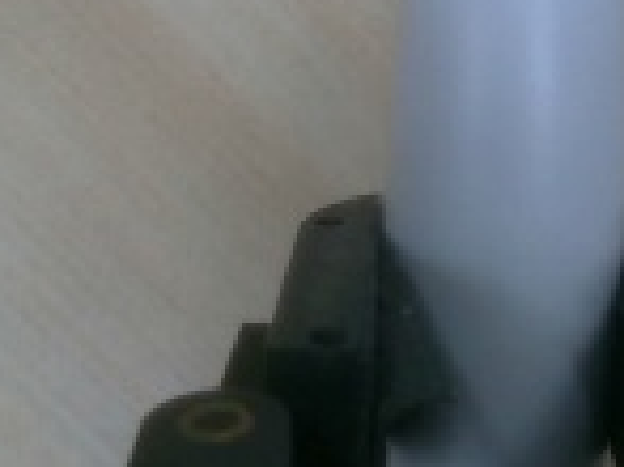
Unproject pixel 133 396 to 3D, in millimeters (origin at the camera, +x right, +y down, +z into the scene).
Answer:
(-25, 23, 134)

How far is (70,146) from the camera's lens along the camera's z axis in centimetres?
12.9

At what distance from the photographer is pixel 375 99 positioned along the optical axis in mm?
122

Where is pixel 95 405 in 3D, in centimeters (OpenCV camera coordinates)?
(-3.0, 2.4, 13.5)

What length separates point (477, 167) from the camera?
0.08 m

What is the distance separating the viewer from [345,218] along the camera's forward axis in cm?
10.5

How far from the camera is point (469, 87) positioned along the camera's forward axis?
8.2cm

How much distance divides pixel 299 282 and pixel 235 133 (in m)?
0.05

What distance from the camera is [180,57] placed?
125mm

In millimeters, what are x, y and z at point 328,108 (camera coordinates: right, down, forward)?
(2, -17, 123)

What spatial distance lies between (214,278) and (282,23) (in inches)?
1.41

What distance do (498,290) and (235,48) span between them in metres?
0.06

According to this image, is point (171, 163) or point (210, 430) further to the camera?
point (171, 163)

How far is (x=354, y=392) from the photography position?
0.07 meters

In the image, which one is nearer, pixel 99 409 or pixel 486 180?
pixel 486 180

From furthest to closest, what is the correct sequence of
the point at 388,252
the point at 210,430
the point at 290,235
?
the point at 290,235, the point at 388,252, the point at 210,430

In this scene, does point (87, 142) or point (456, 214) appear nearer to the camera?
point (456, 214)

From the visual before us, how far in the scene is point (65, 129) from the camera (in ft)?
0.42

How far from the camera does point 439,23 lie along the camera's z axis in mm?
82

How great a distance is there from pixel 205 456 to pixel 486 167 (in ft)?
0.12

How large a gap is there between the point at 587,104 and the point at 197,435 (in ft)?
0.15

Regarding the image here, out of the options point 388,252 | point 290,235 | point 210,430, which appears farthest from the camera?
point 290,235
